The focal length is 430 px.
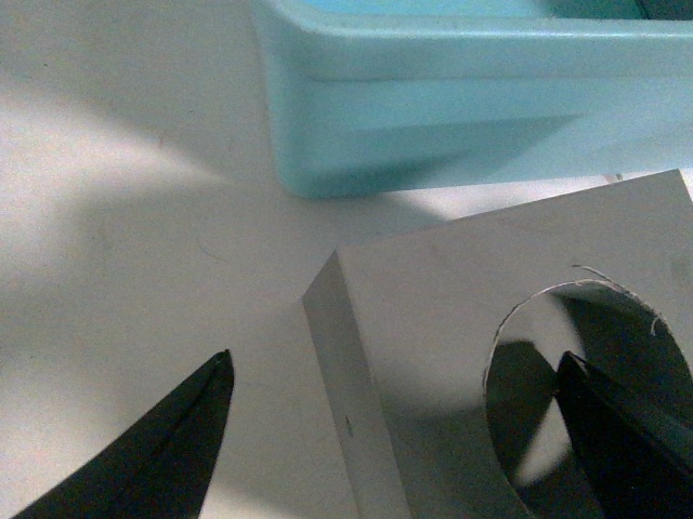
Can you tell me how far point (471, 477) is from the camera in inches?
3.14

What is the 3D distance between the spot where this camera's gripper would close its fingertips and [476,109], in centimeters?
6.3

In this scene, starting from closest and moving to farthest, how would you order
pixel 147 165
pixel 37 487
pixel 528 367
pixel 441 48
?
pixel 441 48, pixel 528 367, pixel 37 487, pixel 147 165

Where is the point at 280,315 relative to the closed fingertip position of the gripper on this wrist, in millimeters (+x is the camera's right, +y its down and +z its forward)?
(-33, -3, 57)

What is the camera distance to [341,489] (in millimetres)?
150

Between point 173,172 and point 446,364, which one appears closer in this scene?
point 446,364

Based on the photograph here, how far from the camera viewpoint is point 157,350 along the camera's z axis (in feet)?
0.486

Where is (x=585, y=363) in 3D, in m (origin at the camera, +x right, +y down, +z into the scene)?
(0.053, 0.022, 0.095)

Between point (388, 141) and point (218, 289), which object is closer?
point (388, 141)

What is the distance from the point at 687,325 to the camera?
9.6 cm

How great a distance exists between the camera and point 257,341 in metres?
0.155

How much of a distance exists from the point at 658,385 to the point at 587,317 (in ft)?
0.069

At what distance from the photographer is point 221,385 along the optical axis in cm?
9.3

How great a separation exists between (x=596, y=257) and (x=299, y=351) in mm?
101

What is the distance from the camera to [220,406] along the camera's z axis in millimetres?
93

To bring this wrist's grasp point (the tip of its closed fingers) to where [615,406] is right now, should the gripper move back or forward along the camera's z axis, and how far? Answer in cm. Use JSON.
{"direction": "back", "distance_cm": 2.0}

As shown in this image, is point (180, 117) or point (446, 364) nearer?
point (446, 364)

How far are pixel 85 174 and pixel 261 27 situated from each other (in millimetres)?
110

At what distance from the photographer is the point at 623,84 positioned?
101 millimetres

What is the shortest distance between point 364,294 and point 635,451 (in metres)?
0.056

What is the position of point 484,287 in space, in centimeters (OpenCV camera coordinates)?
(2.8, 0.4, 8.8)

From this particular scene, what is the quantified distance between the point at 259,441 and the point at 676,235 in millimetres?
136

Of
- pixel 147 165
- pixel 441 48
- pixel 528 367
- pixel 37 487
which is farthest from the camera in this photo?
pixel 147 165

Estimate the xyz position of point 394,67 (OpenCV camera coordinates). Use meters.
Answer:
(0.009, -0.037, 0.080)

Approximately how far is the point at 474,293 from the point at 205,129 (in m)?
0.128

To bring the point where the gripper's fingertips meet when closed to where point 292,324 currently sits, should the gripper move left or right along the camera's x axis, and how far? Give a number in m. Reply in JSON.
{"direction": "left", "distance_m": 0.028}

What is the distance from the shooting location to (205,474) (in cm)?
8.7
